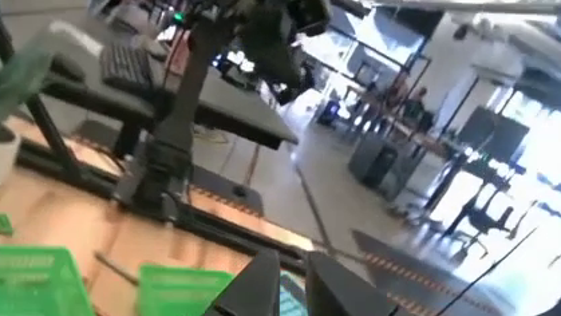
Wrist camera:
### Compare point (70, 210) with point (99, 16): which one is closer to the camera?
point (70, 210)

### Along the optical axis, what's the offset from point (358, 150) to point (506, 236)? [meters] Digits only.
-0.90

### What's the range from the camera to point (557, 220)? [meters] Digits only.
4.17

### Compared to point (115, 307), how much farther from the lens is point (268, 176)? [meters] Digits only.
3.43

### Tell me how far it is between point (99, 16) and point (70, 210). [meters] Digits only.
4.00

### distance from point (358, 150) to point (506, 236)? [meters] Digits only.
1.82

